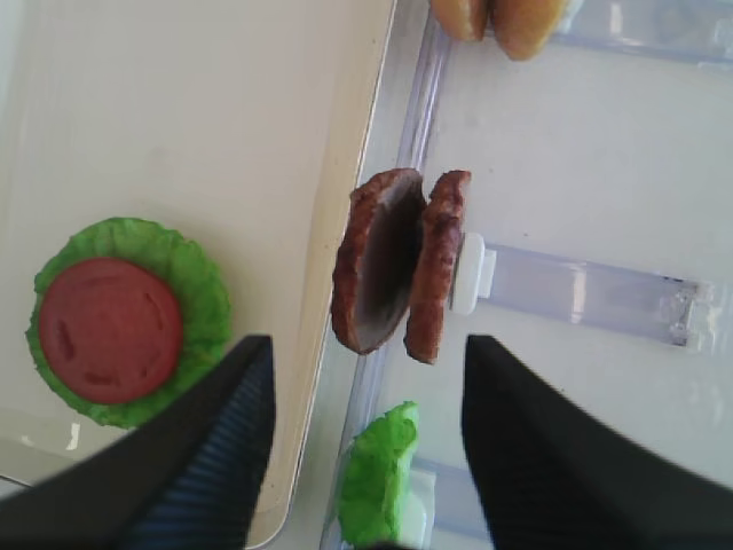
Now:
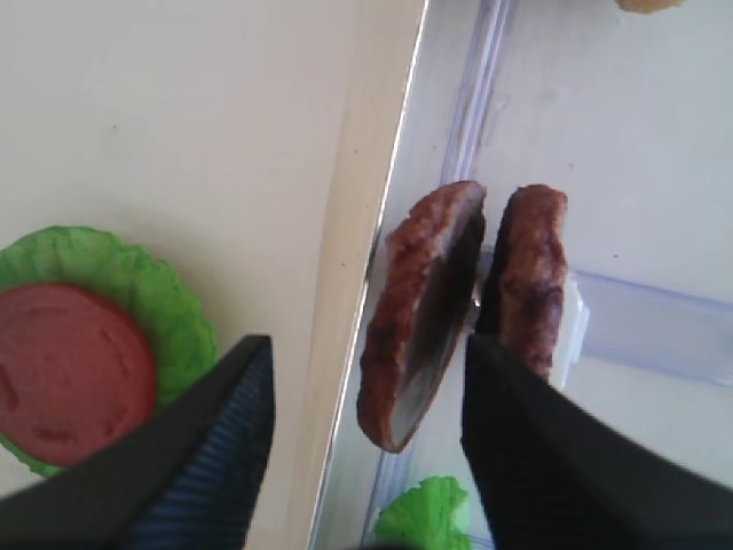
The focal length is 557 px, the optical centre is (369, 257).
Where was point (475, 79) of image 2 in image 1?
[421, 112]
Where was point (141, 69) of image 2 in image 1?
[181, 108]
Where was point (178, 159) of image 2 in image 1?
[205, 172]
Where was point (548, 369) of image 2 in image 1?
[449, 266]
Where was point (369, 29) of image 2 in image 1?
[345, 78]
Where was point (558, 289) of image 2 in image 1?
[456, 218]
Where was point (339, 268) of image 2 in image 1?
[324, 250]
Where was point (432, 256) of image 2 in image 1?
[378, 202]
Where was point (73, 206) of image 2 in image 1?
[124, 209]
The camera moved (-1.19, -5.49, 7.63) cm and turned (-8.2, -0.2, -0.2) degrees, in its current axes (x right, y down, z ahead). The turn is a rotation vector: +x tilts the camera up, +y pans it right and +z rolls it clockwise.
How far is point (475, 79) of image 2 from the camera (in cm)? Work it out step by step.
Match in image 1: (421, 112)
Lens distortion: small
Without the rotation = (421, 112) rotated by (8.2, 0.2, 0.2) degrees = (426, 23)
Disparity in y = 23 - 79 = -56 px
Pixels from centre = 23 - 257 = -234 px
Depth = (focal length * move down - pixels from centre * move ahead) / disparity = (557 * (-5.49) - (-234) * 7.63) / (-56) = (-3057.93 - (-1785.42)) / (-56) = -1272.51 / (-56) = 22.7 cm
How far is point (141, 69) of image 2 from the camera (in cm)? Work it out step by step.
Match in image 1: (181, 108)
Lens distortion: small
Without the rotation = (181, 108) rotated by (8.2, 0.2, 0.2) degrees = (174, 18)
Disparity in y = 18 - 69 = -51 px
Pixels from centre = 18 - 257 = -239 px
Depth = (focal length * move down - pixels from centre * move ahead) / disparity = (557 * (-5.49) - (-239) * 7.63) / (-51) = (-3057.93 - (-1823.57)) / (-51) = -1234.36 / (-51) = 24.2 cm
